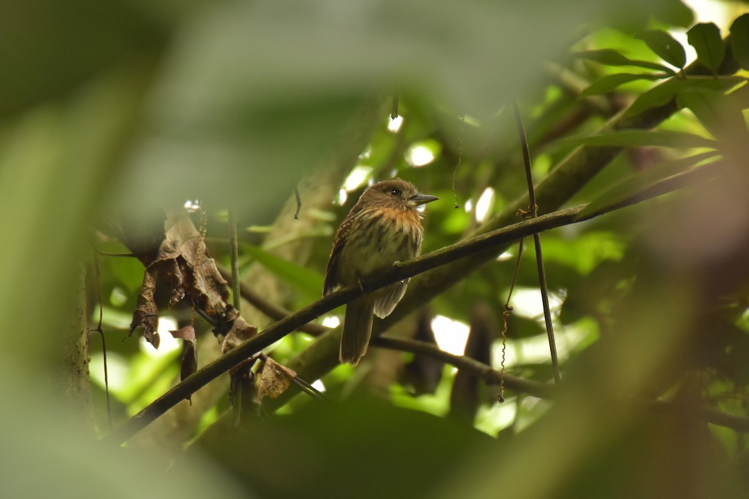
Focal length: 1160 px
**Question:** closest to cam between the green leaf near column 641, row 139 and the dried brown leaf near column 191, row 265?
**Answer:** The green leaf

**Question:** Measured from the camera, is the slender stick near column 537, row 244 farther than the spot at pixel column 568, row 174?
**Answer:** No

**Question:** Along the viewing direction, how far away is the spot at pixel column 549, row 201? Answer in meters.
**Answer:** 1.468 m

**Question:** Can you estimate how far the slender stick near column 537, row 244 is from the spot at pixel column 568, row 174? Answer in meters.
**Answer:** 0.422 m

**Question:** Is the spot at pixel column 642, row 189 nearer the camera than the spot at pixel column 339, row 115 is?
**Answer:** No

